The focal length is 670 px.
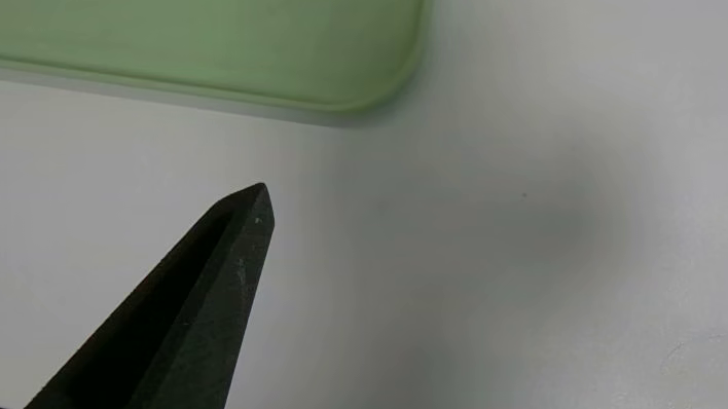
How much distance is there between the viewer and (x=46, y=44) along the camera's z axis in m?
0.314

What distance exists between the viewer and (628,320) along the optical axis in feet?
0.768

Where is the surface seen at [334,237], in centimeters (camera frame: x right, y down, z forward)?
(-1.1, 1.4, 27.0)

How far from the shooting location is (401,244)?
0.860ft

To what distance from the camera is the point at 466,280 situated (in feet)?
0.831

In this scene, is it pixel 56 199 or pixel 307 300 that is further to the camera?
pixel 56 199

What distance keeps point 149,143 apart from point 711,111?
0.743 feet

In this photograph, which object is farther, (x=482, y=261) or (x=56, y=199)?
(x=56, y=199)

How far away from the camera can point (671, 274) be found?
0.760 feet

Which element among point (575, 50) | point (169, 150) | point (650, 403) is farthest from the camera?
point (169, 150)

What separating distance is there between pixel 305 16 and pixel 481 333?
14.6 cm

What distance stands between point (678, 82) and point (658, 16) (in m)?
0.027

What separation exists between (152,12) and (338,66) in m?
0.086

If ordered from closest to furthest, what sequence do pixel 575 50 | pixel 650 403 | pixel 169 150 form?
pixel 650 403 → pixel 575 50 → pixel 169 150

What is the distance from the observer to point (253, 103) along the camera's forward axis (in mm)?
286

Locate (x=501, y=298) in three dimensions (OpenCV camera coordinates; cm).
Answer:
(5.3, 3.6, 24.9)

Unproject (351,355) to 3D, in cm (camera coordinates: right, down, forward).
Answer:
(-0.4, 5.9, 26.3)

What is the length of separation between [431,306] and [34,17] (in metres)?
0.215

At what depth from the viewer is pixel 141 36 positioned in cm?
30.2

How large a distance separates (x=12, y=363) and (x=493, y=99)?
0.758ft

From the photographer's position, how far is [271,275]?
27.6 cm

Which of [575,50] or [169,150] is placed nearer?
[575,50]

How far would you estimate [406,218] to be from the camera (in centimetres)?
26.3
